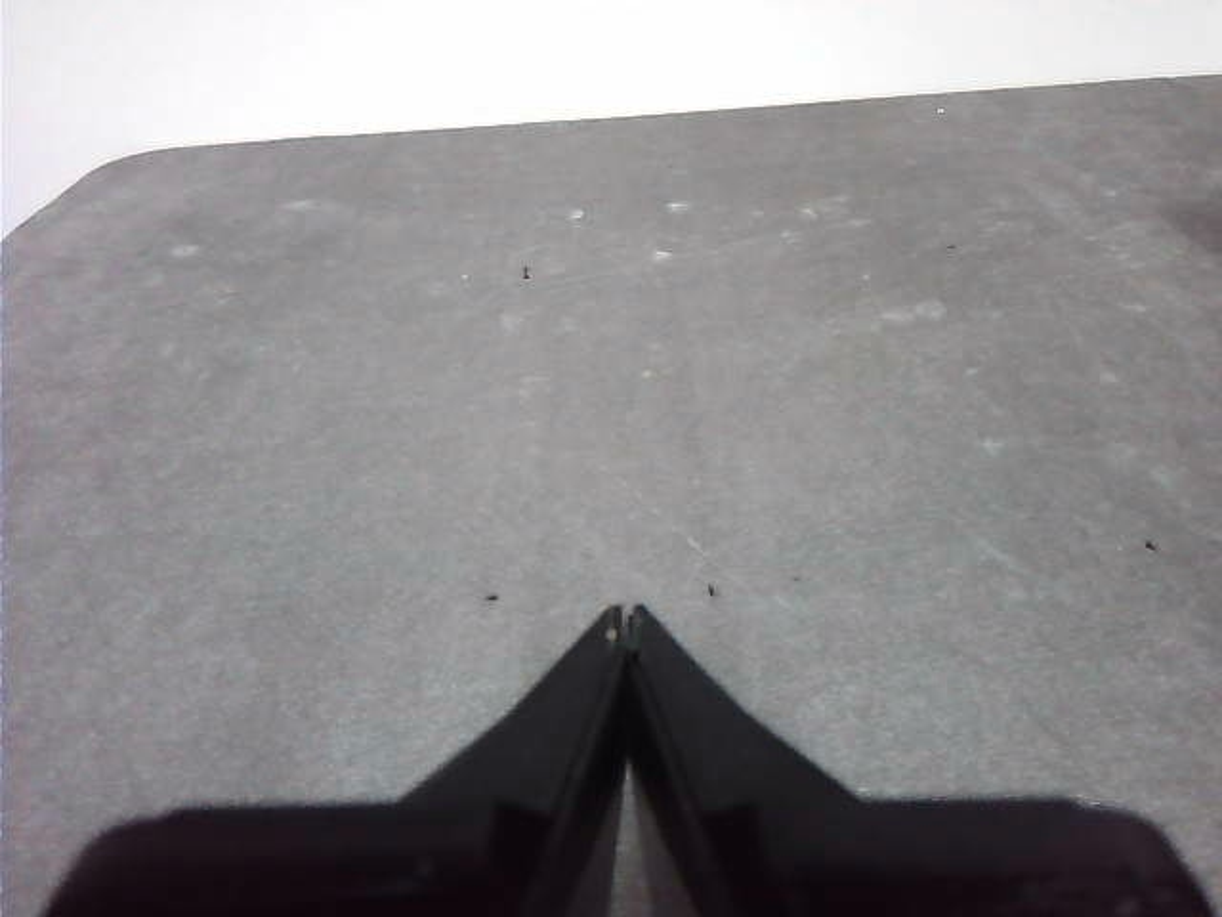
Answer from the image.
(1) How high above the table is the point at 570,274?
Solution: roughly 0 mm
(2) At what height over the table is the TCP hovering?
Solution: roughly 103 mm
